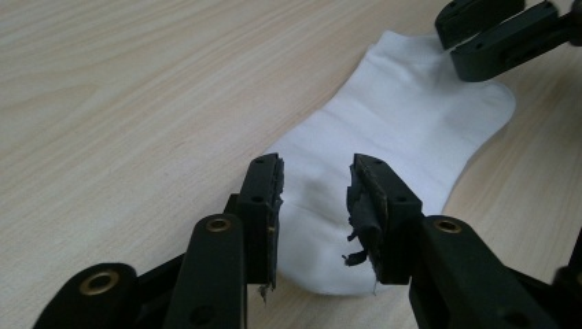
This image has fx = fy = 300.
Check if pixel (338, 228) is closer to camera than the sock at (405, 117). yep
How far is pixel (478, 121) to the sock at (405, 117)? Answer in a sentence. As the crow flies, pixel (478, 121) to the sock at (405, 117) is 5.1 centimeters.
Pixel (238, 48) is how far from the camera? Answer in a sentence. The distance from the camera to pixel (238, 48) is 18.9 centimeters.
